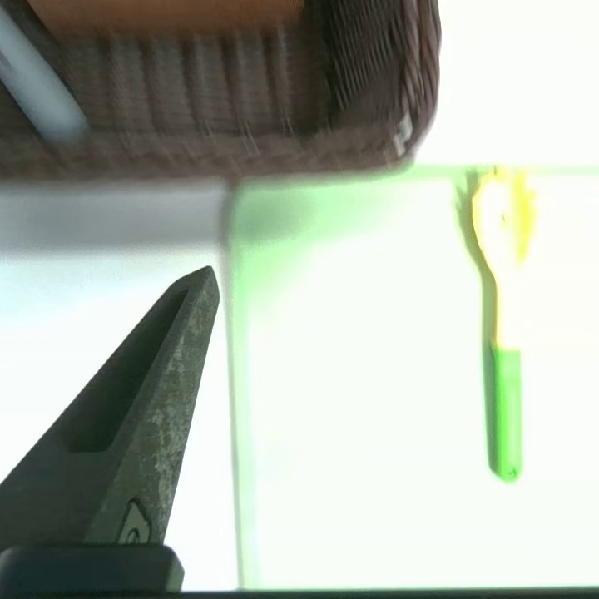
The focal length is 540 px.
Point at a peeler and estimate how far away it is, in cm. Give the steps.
Pixel: (22, 74)
Endpoints: (0, 79), (38, 52)
Size in pixels = sqrt((38 - 0)^2 + (79 - 52)^2) = 47 px
Actual size: about 2.2 cm
Distance = focal length * actual size / size in pixels = 540 * 2.2 / 47 = 25.3 cm
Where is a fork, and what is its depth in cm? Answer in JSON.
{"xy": [505, 398], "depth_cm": 29.8}
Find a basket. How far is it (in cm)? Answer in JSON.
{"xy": [172, 150], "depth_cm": 20.1}
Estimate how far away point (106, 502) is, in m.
0.066
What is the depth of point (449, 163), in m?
0.315
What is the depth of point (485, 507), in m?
0.305
